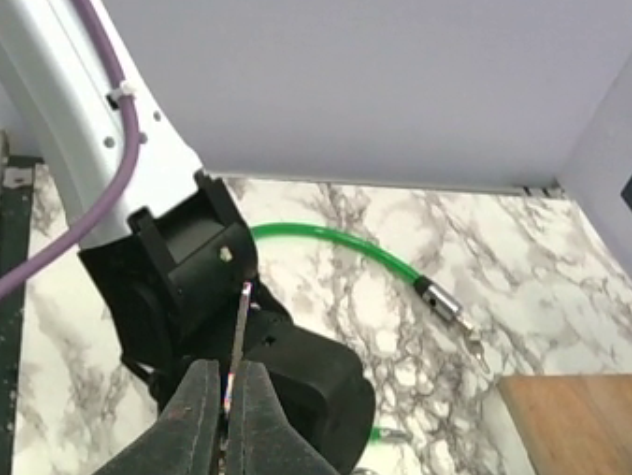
Checking the spot at <135, 335> against the spot at <578, 184>, the one with less depth is the spot at <135, 335>.
Checking the spot at <528, 159> against the spot at <133, 462>, the one with less depth is the spot at <133, 462>.
Checking the spot at <558, 253> against the spot at <522, 180>, the one with less depth is the spot at <558, 253>.
The vector from the spot at <320, 169> to the spot at <558, 253> has a length of 0.316 metres.
The spot at <320, 169> has a depth from the camera of 0.971 metres.
